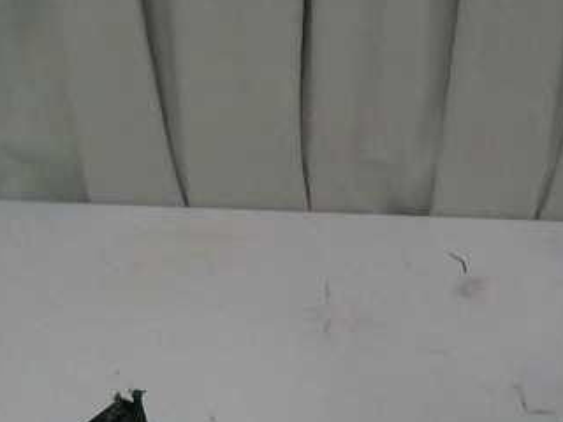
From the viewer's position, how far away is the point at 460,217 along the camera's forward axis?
2.273ft

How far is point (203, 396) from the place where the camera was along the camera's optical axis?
0.477 m

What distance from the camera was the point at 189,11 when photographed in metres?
0.602

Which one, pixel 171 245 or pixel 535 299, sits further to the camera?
pixel 171 245

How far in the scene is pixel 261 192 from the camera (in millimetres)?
700

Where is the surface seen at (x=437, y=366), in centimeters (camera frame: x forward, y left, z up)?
(49.5, -11.3, -11.3)

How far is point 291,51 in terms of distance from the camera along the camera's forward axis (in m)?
0.609

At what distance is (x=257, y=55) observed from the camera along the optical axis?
0.615 meters

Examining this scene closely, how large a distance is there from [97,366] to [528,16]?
0.428 m

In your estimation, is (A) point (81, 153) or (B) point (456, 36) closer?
(B) point (456, 36)

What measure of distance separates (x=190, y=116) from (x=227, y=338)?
0.224 meters

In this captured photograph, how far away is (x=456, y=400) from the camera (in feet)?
1.516

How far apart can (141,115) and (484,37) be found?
0.311m

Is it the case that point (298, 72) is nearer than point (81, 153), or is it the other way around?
point (298, 72)

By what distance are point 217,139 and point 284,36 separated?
0.121 meters

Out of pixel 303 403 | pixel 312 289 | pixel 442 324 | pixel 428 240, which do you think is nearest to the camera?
pixel 303 403

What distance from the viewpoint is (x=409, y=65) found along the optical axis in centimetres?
60.6

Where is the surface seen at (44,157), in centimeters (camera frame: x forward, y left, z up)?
(72.0, 22.9, 5.1)

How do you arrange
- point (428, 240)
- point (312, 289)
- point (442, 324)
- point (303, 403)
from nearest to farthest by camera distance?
point (303, 403), point (442, 324), point (312, 289), point (428, 240)

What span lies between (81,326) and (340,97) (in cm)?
29.0

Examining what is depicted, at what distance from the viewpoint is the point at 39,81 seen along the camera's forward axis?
0.674m

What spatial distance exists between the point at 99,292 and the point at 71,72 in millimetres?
196

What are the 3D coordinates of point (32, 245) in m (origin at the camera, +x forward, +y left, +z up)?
(0.665, 0.224, -0.032)
